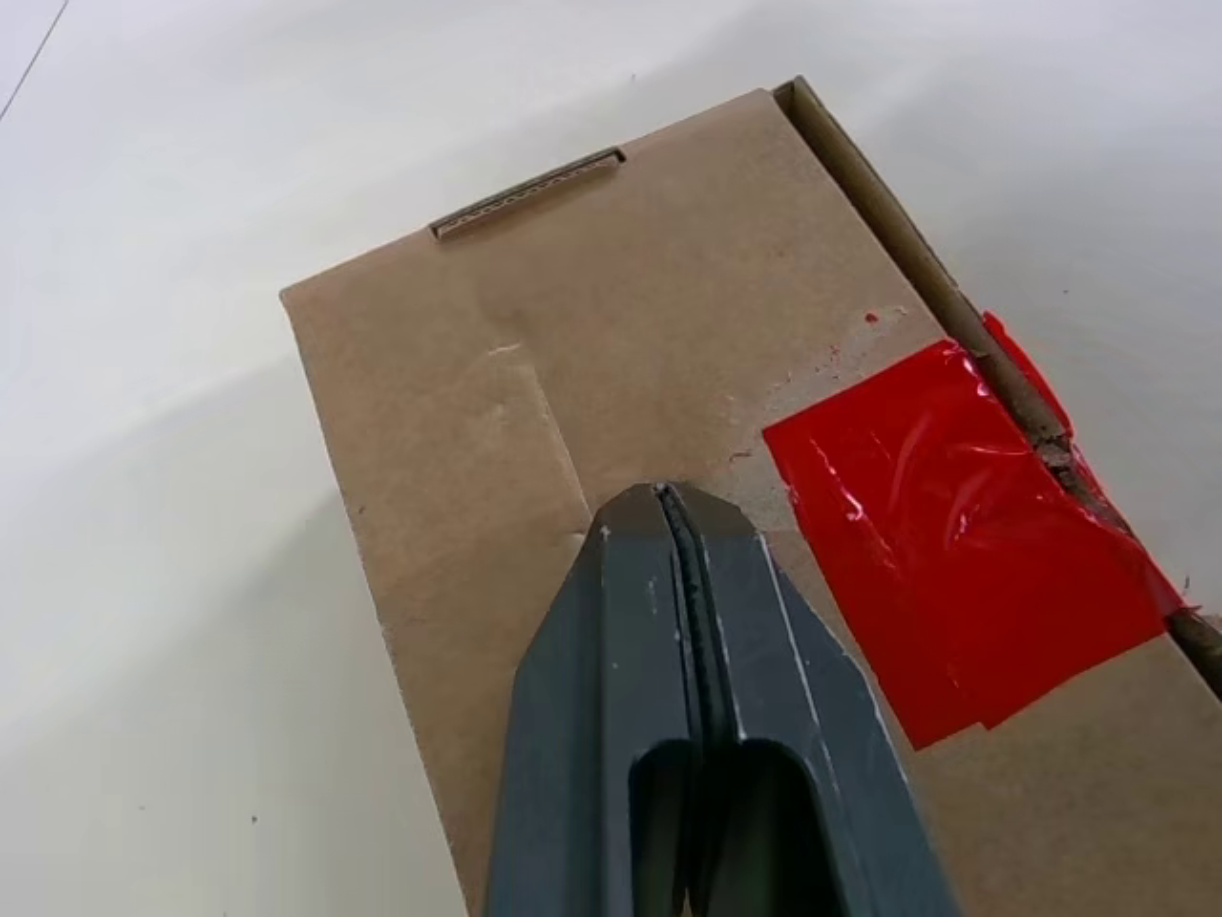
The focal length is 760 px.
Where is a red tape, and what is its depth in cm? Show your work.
Location: (965, 537)
Edges: (880, 374), (1053, 686)
Span in the image = sqrt((1053 - 880)**2 + (686 - 374)**2) = 357 px
True span ~ 4.4 cm
Depth = focal length * true span / span in the image = 760 * 4.4 / 357 = 9.4 cm
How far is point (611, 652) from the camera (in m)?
0.061
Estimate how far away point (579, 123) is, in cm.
19.0
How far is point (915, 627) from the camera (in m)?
0.091
